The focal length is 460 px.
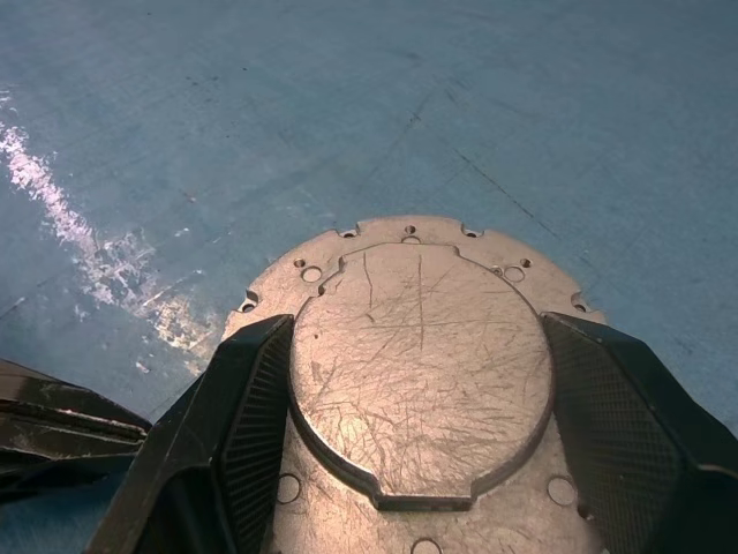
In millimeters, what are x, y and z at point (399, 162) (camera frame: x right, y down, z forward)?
(18, -52, 206)

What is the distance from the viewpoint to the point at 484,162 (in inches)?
8.15

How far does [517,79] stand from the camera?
247 mm

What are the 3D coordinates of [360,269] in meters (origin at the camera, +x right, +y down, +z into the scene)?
(0.000, -0.002, 0.109)

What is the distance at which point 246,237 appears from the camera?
0.179 m

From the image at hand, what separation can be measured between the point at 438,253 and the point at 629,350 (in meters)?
0.047

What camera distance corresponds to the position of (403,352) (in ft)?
0.310

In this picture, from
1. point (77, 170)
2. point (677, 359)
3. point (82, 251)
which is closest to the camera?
point (677, 359)

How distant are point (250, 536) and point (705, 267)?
0.608 ft

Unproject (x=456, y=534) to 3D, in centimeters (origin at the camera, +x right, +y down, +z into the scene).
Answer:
(1.6, 4.5, 7.7)

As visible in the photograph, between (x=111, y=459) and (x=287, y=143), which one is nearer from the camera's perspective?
(x=111, y=459)

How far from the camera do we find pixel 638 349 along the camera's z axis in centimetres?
7.7

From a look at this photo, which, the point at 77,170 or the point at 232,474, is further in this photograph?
the point at 77,170

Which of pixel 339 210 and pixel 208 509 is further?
pixel 339 210

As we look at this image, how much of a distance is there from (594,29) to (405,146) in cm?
17.5

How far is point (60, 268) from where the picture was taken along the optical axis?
16.9 cm

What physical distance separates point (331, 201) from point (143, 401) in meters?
0.103

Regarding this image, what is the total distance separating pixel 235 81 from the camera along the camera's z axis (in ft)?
0.802

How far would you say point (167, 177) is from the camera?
19.9cm

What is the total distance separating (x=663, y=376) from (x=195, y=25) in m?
0.310

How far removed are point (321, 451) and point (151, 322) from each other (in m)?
0.097

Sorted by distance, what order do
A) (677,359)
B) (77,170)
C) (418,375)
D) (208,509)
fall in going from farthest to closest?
1. (77,170)
2. (677,359)
3. (418,375)
4. (208,509)

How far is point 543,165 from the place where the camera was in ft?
0.679
